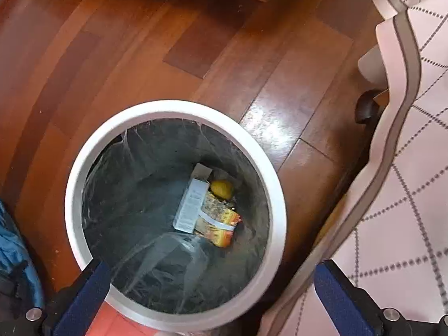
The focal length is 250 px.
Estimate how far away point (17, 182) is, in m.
0.63
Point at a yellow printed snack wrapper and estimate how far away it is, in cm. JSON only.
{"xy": [217, 221], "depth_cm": 43.0}
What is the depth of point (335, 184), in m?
0.46
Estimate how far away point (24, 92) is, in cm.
62.6
